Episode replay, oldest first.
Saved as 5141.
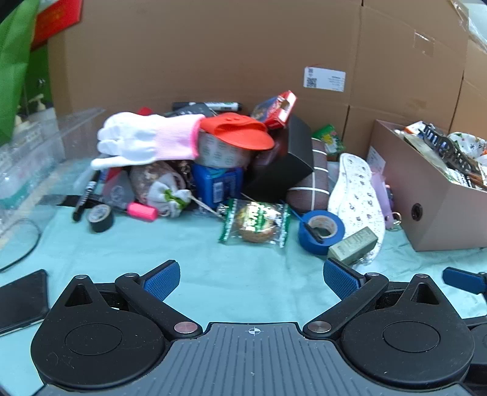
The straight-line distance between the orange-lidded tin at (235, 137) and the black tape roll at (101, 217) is 8.2 inches.
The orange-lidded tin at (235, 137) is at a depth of 10.6 inches.
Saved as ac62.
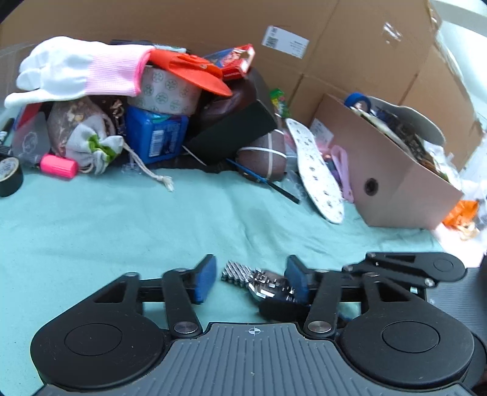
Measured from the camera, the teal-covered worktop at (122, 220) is 6.5 inches away.
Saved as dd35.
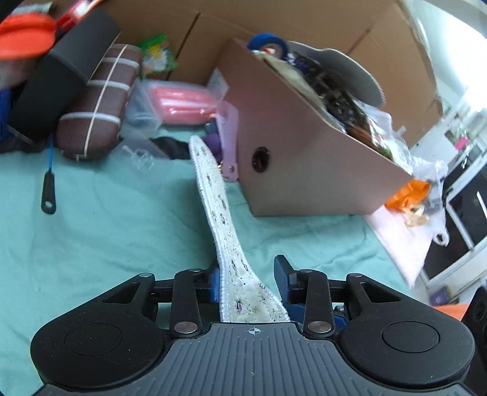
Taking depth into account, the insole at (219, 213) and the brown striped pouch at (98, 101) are 5.7 inches apart.
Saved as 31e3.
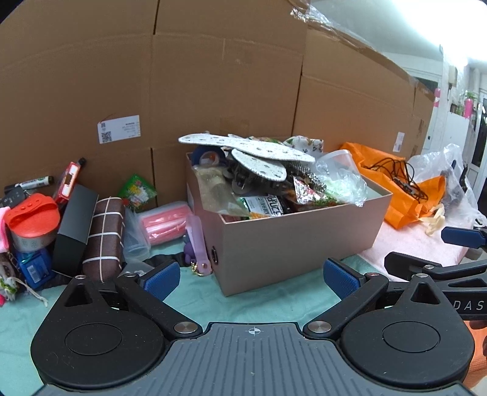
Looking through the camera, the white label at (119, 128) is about 13.4 inches away.
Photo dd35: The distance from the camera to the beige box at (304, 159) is 7.2 inches.
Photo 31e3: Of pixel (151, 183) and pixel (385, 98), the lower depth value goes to pixel (151, 183).
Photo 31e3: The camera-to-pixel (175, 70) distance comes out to 13.3 inches.
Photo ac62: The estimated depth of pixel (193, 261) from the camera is 6.5 inches.
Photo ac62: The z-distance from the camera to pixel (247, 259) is 7.3 inches.
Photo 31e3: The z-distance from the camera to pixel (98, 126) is 12.5 inches.
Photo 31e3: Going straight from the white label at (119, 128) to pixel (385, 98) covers 32.0 inches.
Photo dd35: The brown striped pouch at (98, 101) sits 5.8 inches from the camera.
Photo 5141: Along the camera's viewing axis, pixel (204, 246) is 10.3 inches out.
